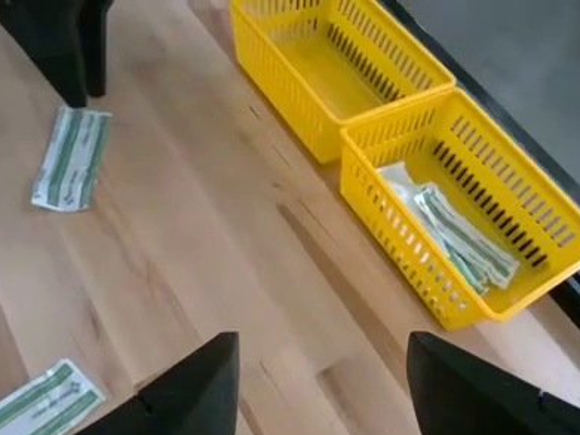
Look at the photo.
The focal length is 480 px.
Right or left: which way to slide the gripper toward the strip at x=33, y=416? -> Left
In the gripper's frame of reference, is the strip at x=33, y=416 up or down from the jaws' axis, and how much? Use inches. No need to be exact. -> 4 in down
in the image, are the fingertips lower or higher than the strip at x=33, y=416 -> Higher
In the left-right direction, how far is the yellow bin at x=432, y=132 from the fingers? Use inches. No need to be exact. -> 4 in right
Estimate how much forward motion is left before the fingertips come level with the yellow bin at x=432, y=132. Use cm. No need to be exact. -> 28 cm
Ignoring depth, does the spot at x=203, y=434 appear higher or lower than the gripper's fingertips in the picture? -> Lower
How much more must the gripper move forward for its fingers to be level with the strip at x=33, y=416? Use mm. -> 103 mm
